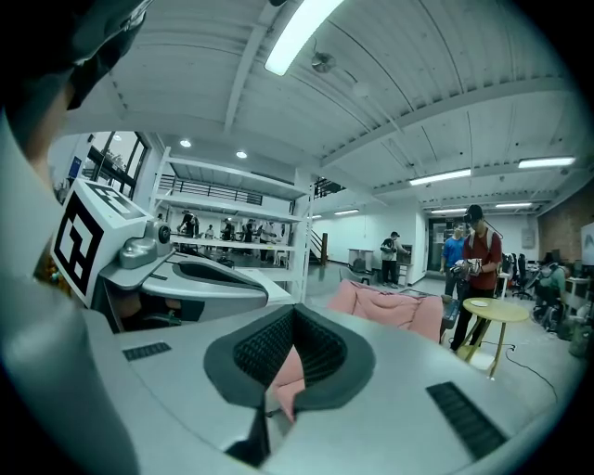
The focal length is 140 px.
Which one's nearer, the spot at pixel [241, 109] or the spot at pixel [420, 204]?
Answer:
Of the spot at pixel [241, 109] and the spot at pixel [420, 204], the camera is closer to the spot at pixel [241, 109].
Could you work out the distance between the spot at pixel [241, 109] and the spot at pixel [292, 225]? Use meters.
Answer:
Between the spot at pixel [241, 109] and the spot at pixel [292, 225], the distance is 2.11 m.
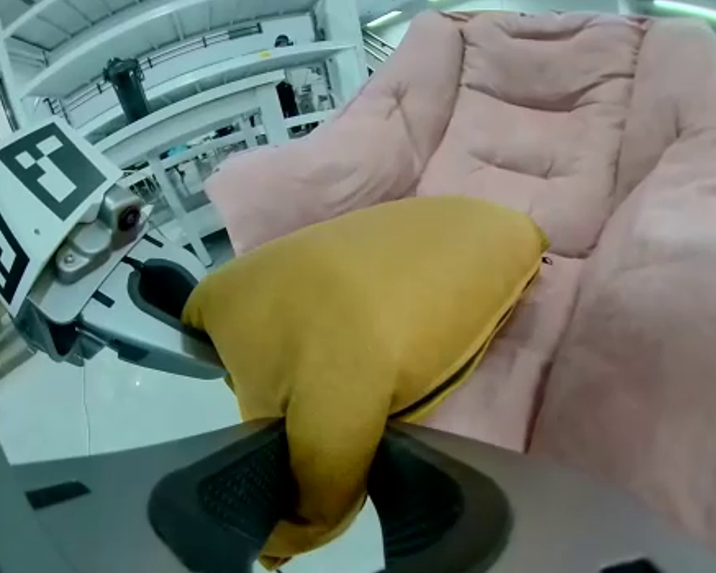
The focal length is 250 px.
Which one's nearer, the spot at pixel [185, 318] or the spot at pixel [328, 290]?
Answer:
Of the spot at pixel [185, 318] and the spot at pixel [328, 290], the camera is closer to the spot at pixel [328, 290].
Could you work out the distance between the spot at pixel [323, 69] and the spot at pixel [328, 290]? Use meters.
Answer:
Between the spot at pixel [323, 69] and the spot at pixel [328, 290], the distance is 2.42 m.
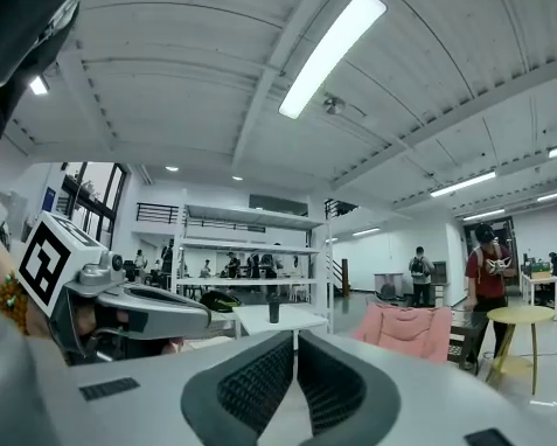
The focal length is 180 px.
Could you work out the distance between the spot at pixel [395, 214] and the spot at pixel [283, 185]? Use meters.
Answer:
Between the spot at pixel [395, 214] and the spot at pixel [283, 185], the distance is 3.22 m.
